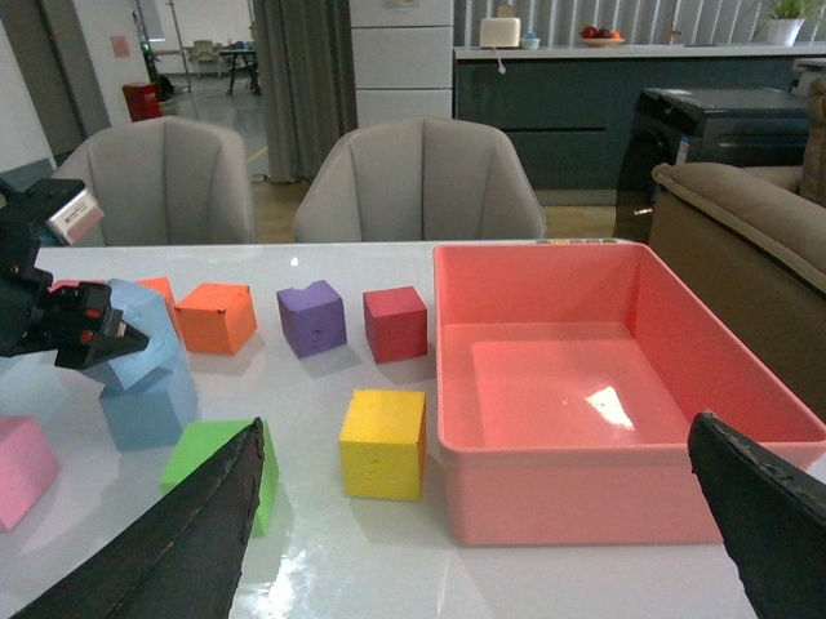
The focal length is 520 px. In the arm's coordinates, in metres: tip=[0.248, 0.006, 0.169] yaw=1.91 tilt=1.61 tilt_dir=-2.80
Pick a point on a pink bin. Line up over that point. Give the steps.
Pink bin: at (582, 504)
Going straight down, the gripper lands: below the picture
Gap right in the picture ≈ 0.096 m
Gap up in the picture ≈ 0.164 m
Picture right, in the arm's axes = (cos(yaw), sin(yaw)) = (cos(1.91), sin(1.91)) = (-0.333, 0.943)
Picture up, in the arm's axes = (-sin(yaw), cos(yaw)) = (-0.943, -0.333)
Move = gap right · picture right + gap up · picture up = 0.096 · (-0.333, 0.943) + 0.164 · (-0.943, -0.333) = (-0.187, 0.036) m
Target = tip + move = (0.248, 0.006) + (-0.187, 0.036) = (0.061, 0.042) m
Length of the move = √((-0.187)² + 0.036²) = 0.190 m
Already lined up (within 0.02 m)? 0.190 ≥ 0.02, so no
